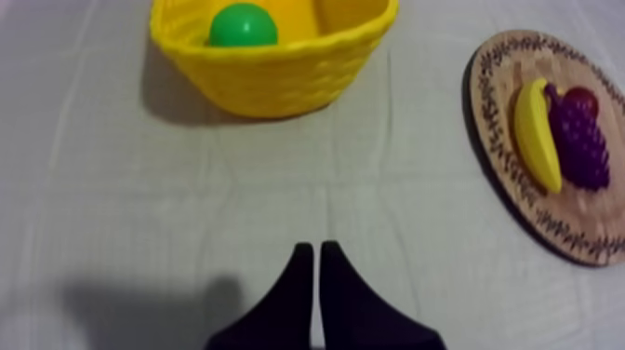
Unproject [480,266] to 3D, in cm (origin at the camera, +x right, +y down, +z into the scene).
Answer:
(15.1, 8.0, 29.1)

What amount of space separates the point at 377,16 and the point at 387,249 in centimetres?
19.1

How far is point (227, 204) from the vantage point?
29.9 cm

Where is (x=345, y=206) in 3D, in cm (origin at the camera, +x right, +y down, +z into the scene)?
(2.8, 2.4, 30.6)

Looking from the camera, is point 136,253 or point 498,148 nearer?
point 136,253

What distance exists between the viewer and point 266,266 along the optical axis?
0.280 m

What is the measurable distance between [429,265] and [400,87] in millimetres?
183

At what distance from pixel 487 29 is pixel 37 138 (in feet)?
1.874

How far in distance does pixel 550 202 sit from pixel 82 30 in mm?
587

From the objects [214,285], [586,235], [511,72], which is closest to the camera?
[214,285]

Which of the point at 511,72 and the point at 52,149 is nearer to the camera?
the point at 52,149

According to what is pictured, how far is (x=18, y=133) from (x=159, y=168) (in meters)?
0.204

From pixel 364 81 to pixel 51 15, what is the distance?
45.0cm

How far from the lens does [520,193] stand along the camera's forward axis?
1.014 ft

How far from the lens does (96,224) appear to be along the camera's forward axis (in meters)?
0.281

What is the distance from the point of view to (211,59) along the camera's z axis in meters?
0.219

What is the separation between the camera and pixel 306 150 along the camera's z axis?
0.325 metres

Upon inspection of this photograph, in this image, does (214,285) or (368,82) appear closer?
(214,285)

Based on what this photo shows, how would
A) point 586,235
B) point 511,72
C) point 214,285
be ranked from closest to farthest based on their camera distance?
1. point 214,285
2. point 586,235
3. point 511,72

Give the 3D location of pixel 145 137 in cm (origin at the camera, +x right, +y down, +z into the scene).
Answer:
(-16.0, -3.9, 31.7)

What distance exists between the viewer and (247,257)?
0.925 feet

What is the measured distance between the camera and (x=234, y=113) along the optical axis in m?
0.316

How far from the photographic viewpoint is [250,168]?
313mm
